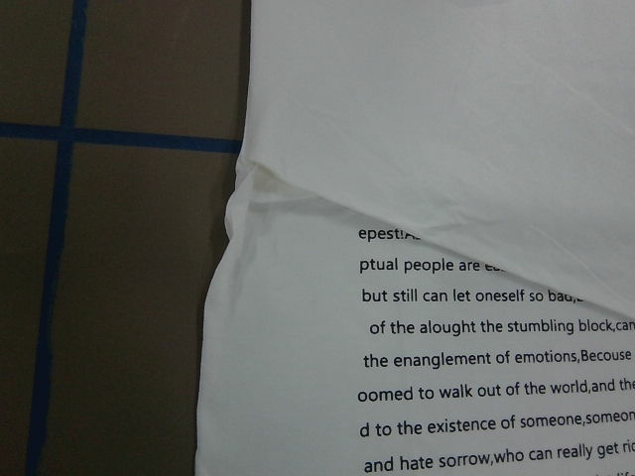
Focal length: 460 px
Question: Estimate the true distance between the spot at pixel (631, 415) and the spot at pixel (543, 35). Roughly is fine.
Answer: About 31 cm

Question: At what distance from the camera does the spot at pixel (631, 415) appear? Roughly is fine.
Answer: About 35 cm

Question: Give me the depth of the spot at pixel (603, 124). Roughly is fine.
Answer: About 39 cm

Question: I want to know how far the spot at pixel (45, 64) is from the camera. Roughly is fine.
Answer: About 31 cm

